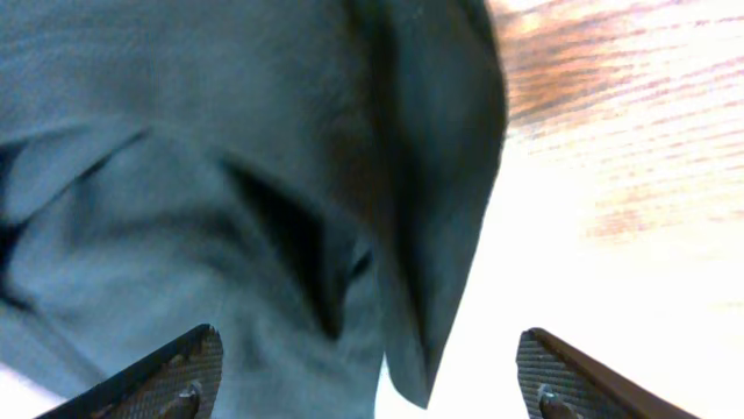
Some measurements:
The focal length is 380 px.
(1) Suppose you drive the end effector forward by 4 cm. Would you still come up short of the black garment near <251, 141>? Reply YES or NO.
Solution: YES.
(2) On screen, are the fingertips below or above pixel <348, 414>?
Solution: Above.
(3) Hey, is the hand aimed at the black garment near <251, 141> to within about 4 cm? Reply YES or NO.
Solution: NO.
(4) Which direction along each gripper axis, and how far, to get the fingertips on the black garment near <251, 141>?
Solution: Left by 4.5 cm; up by 3.4 cm; forward by 7.1 cm.
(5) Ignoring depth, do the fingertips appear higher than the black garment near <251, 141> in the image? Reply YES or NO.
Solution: NO.
